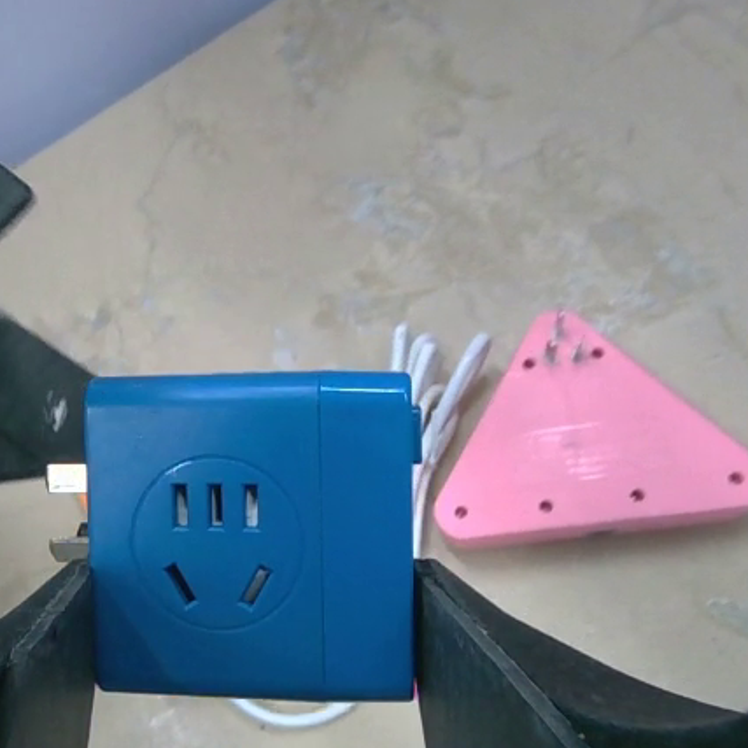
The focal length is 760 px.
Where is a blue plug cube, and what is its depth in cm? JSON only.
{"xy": [247, 466], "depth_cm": 13.1}
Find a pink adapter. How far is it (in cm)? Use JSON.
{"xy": [592, 456], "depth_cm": 37.0}
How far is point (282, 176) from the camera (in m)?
0.532
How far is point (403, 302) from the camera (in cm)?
46.8
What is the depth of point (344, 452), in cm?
12.9
